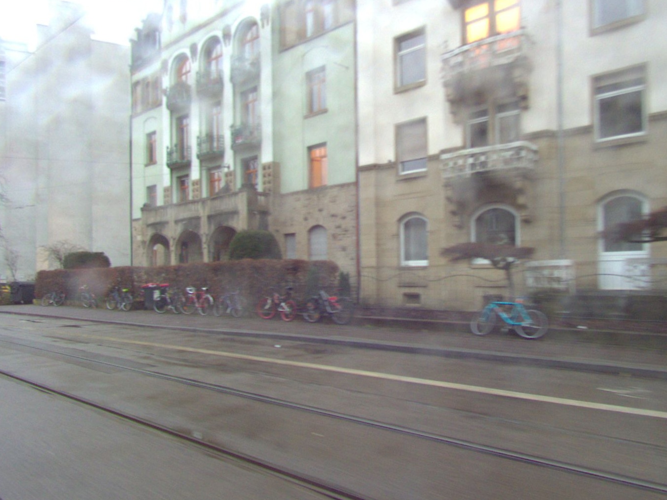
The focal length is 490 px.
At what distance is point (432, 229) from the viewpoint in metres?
18.9

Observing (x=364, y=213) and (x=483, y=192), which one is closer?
(x=483, y=192)

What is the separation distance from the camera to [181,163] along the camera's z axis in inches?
1198

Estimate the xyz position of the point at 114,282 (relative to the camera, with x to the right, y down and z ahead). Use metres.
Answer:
(-10.03, 1.43, 22.93)

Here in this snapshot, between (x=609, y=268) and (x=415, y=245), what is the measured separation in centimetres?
731

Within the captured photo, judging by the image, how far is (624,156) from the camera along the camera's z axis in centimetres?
1459

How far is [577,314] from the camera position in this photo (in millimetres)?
12038

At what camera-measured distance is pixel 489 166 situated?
16.8m

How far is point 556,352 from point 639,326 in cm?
297

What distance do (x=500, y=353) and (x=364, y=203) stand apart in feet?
41.2

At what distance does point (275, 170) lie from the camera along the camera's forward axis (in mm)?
24307

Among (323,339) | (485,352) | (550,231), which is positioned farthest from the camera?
(550,231)

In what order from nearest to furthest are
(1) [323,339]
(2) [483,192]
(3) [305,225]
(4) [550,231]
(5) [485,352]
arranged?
(5) [485,352] < (1) [323,339] < (4) [550,231] < (2) [483,192] < (3) [305,225]

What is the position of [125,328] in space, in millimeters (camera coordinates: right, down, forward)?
(-6676, 2471, 16015)

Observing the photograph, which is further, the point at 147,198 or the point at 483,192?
the point at 147,198

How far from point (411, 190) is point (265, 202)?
305 inches

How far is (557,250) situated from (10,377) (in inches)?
578

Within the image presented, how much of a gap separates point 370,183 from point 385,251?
282cm

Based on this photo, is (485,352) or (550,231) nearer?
(485,352)

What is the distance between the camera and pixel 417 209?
761 inches

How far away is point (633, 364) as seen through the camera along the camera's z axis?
769 cm

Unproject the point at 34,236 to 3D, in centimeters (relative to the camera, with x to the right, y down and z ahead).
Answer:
(-3255, -138, 5482)

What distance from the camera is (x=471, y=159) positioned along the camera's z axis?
53.0 feet
